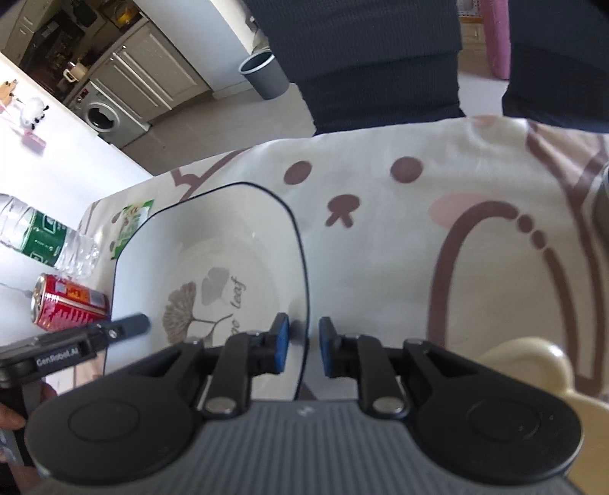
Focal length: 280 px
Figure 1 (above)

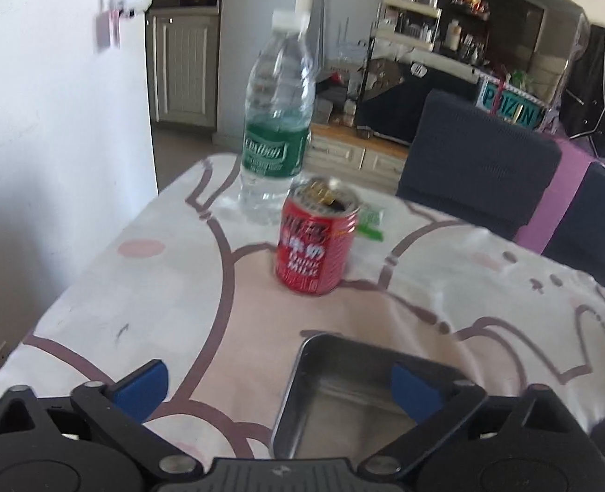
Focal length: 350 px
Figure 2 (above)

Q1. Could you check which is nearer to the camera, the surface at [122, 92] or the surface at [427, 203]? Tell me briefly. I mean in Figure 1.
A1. Closer: the surface at [427, 203]

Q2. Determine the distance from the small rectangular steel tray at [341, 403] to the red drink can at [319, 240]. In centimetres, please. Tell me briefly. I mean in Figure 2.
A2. Estimated: 13 cm.

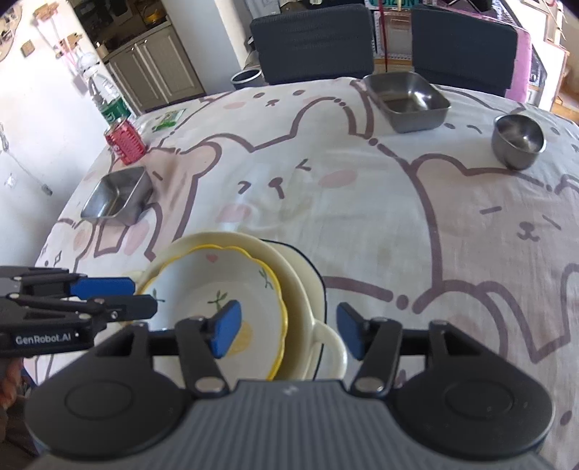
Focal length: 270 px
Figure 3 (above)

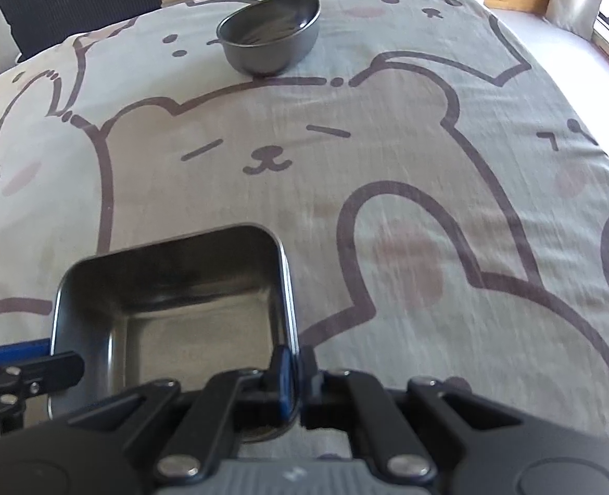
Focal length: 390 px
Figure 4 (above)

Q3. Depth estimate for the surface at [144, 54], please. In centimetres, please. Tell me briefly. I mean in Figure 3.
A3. About 174 cm.

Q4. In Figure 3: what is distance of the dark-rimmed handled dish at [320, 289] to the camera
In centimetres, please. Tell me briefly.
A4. The camera is 21 cm from the dark-rimmed handled dish at [320, 289].

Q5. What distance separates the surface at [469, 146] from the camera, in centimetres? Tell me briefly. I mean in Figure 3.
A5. Around 31 cm.

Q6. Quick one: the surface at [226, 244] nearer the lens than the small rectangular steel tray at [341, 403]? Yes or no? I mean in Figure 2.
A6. No

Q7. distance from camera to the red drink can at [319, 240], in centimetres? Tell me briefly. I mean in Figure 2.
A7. Around 28 cm.

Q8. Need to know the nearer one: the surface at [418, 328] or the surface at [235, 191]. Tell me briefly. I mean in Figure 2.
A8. The surface at [418, 328] is nearer the lens.

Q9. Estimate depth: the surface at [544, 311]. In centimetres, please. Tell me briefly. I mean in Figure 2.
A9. About 36 cm.

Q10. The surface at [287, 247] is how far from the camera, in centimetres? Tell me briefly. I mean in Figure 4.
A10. 25 cm or so.

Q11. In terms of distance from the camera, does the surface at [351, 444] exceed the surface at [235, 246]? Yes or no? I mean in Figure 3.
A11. No

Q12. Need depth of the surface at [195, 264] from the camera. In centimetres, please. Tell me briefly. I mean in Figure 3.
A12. Approximately 24 cm.

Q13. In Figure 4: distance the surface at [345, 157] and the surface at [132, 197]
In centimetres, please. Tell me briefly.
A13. About 17 cm apart.

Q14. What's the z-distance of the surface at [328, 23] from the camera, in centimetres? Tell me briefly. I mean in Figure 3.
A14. Maybe 61 cm.

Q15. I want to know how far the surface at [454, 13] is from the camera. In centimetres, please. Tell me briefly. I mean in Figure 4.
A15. Roughly 40 cm from the viewpoint.

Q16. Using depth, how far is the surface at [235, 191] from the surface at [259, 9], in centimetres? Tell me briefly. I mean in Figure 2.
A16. About 169 cm.

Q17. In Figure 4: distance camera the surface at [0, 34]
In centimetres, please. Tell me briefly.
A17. The depth is 141 cm.

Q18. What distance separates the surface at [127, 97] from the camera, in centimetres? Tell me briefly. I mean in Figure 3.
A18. 219 cm from the camera.

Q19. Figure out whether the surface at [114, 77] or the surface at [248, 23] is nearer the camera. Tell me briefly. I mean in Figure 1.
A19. The nearer one is the surface at [248, 23].

